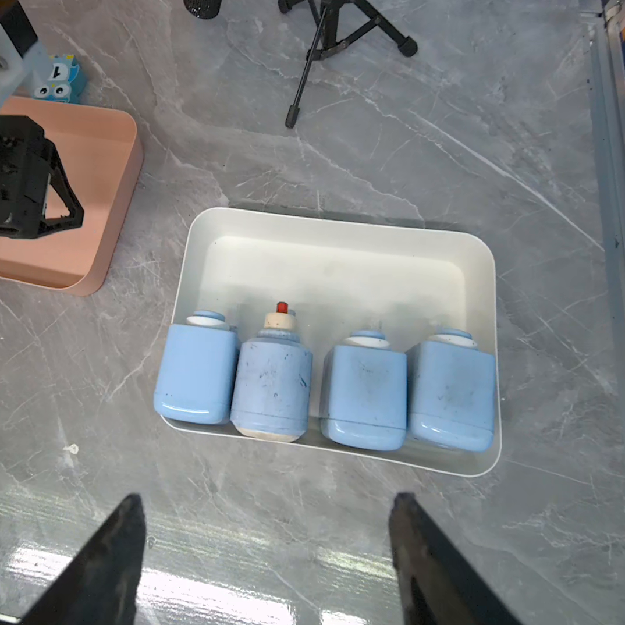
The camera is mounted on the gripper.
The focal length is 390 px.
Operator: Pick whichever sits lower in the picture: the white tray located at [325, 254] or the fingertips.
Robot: The fingertips are lower in the picture.
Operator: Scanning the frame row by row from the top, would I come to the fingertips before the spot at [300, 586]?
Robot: Yes.
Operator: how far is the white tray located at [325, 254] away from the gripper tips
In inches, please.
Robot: Close to 12.2 inches.
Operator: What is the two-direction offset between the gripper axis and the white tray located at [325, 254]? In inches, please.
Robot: It's 2.1 inches right and 2.1 inches down.
